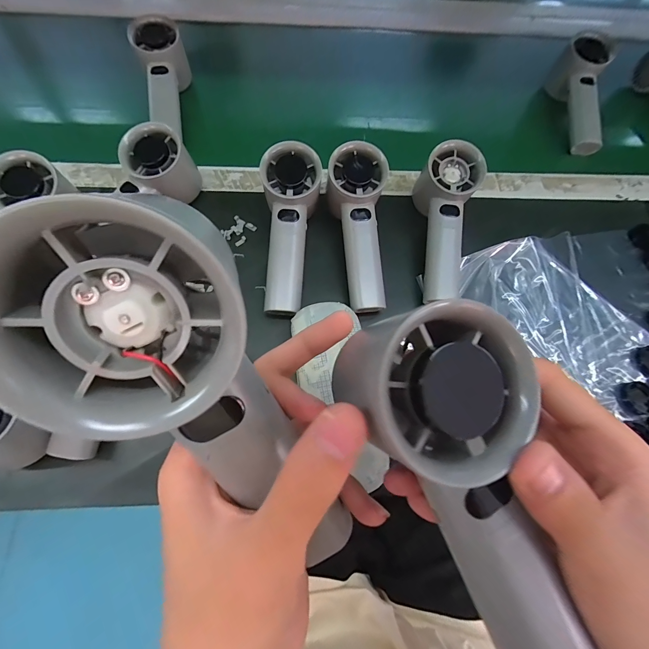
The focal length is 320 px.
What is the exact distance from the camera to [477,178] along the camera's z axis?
31.6 centimetres

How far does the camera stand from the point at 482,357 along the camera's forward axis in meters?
0.106

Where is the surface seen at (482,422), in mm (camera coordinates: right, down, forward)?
(51, 32, 104)

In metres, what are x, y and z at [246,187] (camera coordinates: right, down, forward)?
(-0.087, -0.154, 0.364)

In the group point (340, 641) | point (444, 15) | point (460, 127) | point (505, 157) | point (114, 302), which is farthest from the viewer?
point (460, 127)

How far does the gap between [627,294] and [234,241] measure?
0.416 meters

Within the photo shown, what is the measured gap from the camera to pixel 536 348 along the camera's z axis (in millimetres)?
318

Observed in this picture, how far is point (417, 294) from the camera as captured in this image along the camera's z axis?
0.327 metres

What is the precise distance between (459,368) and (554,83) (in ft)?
1.862

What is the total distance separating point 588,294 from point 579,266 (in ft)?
0.101

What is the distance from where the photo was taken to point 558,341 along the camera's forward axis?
31.6 centimetres

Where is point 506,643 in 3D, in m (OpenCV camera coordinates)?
(0.066, 0.117, 0.118)

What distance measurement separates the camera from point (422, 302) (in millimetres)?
320

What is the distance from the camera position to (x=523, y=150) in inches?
21.91

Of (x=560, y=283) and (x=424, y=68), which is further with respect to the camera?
(x=424, y=68)

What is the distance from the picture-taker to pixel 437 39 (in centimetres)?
98.4

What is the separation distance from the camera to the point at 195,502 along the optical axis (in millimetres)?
117

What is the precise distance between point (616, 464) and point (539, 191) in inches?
14.17

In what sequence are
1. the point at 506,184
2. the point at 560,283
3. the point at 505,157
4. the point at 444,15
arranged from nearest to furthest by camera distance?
the point at 560,283, the point at 506,184, the point at 505,157, the point at 444,15

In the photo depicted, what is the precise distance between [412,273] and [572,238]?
17.9 cm

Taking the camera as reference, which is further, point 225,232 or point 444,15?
point 444,15

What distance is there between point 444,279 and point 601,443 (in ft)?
0.670

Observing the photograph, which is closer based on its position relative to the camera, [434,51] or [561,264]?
[561,264]
